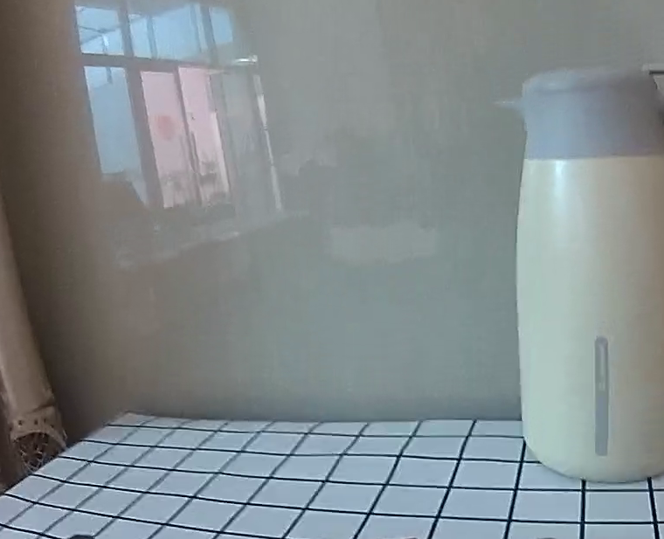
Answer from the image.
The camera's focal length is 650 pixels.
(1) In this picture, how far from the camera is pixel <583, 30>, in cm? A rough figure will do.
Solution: Somewhere near 46 centimeters.
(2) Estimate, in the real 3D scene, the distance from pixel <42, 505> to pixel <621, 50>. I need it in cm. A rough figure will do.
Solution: Estimated: 58 centimeters.
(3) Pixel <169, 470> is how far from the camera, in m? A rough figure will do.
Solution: 0.51 meters from the camera.
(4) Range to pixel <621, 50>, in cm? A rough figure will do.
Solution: Approximately 45 centimeters.
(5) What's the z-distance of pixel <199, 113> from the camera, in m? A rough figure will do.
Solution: The camera is 0.59 meters from pixel <199, 113>.
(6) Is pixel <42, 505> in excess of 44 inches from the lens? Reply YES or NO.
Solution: NO
